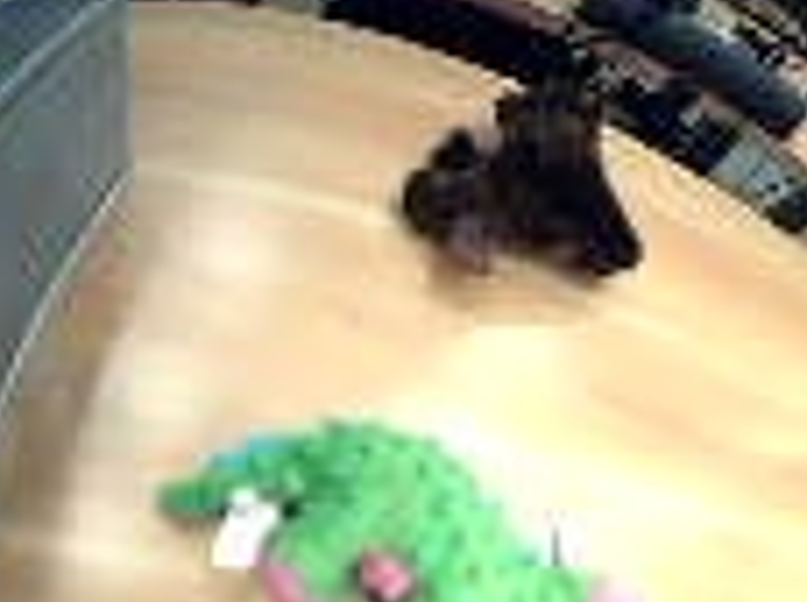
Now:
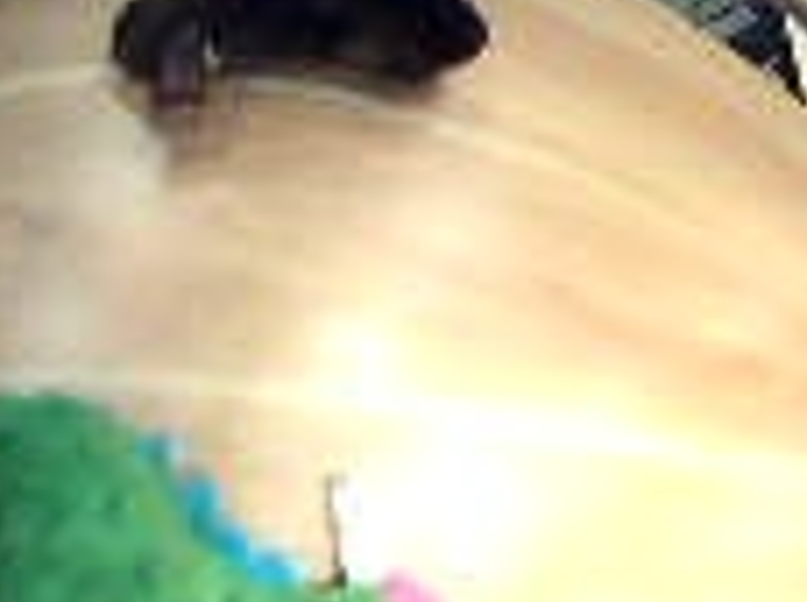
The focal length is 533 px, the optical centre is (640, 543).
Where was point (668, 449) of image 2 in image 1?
[744, 523]
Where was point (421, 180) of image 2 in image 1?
[600, 342]
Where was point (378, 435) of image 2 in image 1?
[580, 493]
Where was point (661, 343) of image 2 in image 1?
[740, 454]
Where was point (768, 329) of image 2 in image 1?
out of view
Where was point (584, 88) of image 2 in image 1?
[690, 278]
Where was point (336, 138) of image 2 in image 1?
[549, 308]
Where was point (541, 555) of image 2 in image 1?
[667, 579]
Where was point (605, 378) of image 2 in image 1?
[706, 475]
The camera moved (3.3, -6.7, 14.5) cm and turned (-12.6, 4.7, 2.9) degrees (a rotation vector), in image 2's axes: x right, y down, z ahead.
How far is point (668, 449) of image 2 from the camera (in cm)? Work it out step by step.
Match in image 1: (744, 523)
Lens distortion: small
Corrected for the turn = (744, 523) rotated by (12.6, -4.7, -2.9) degrees = (698, 399)
Disparity in y = 399 - 449 = -50 px
Pixels from centre = 399 - 543 = -144 px
Depth = (focal length · move down - pixels from centre · move ahead) / disparity = (533 · (-6.7) - (-144) · 14.5) / (-50) = (-3571.1 - (-2088)) / (-50) = -1483.1 / (-50) = 29.7 cm
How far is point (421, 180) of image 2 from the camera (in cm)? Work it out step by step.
Match in image 1: (600, 342)
Lens distortion: too large to triangulate
Estimated depth ≈ 21.9 cm
